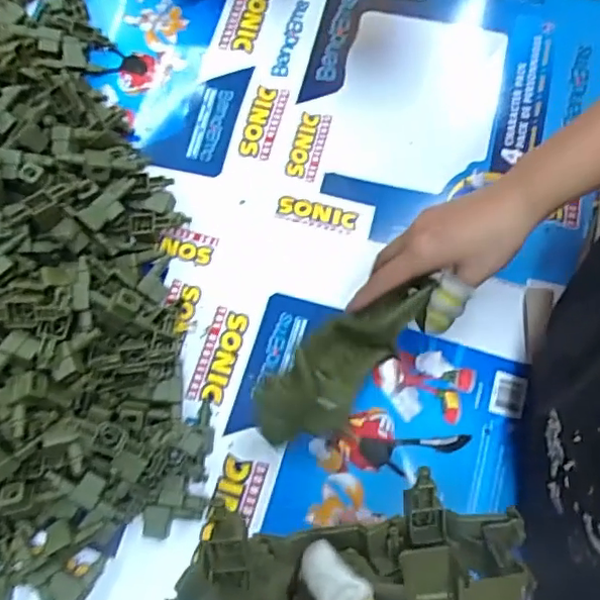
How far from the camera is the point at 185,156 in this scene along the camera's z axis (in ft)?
1.84

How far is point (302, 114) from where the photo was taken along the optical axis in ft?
1.88

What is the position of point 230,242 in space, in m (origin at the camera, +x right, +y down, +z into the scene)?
(-0.064, -0.053, 0.536)

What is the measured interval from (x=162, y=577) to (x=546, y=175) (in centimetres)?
40.6

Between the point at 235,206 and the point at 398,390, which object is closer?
the point at 398,390

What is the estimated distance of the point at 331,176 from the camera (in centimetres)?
55.1

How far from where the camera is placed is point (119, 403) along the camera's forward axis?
46.1cm

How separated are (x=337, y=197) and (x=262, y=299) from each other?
0.394 ft

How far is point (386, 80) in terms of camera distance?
59.1 cm

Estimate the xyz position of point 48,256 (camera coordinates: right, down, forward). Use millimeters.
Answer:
(-212, -37, 486)

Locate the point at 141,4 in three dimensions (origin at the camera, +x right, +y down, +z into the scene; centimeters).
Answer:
(-16.7, -31.1, 60.4)

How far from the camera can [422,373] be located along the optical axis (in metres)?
0.49

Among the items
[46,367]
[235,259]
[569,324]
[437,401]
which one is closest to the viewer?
[569,324]

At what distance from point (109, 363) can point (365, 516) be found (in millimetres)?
236

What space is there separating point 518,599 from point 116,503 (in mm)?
301

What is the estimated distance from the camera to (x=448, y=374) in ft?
1.61

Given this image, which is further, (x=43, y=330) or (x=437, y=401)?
(x=437, y=401)

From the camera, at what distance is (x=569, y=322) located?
38.8 centimetres

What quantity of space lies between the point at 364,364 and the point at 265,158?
23.1cm

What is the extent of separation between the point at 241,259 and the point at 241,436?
0.521 feet

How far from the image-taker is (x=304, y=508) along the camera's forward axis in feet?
1.55

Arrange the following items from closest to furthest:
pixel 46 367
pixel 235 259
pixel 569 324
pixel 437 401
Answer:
pixel 569 324, pixel 46 367, pixel 437 401, pixel 235 259

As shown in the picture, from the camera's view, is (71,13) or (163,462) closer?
(163,462)
